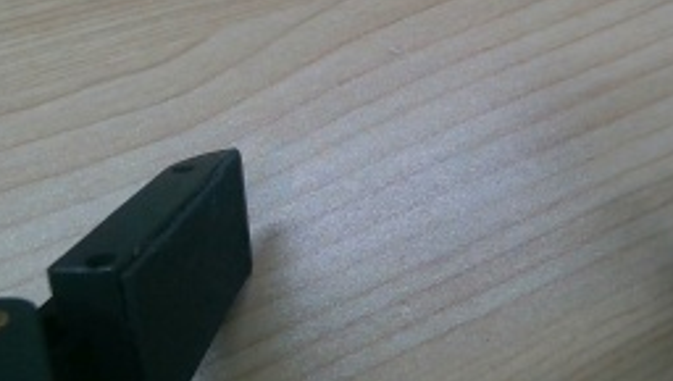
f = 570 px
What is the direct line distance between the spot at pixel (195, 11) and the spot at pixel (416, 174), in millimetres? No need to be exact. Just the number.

64

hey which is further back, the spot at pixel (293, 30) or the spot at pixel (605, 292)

spot at pixel (293, 30)

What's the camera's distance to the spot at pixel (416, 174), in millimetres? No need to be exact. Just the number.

111

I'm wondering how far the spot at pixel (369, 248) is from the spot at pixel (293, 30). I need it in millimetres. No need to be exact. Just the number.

54

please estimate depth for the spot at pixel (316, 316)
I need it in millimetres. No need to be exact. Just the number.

103

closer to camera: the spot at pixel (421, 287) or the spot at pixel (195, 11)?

spot at pixel (421, 287)

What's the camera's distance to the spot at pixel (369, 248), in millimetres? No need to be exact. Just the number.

106

